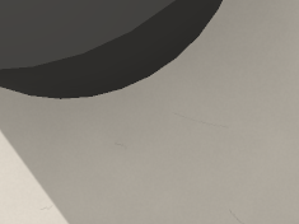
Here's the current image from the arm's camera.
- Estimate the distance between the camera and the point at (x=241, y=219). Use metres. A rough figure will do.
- 0.11 metres
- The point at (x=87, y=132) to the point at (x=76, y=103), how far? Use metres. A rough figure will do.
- 0.01 metres
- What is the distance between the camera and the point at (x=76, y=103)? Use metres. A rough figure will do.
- 0.12 metres
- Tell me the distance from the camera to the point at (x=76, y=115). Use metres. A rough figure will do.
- 0.12 metres
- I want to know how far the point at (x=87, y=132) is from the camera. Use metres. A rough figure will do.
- 0.12 metres
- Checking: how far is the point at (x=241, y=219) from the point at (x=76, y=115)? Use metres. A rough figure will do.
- 0.06 metres
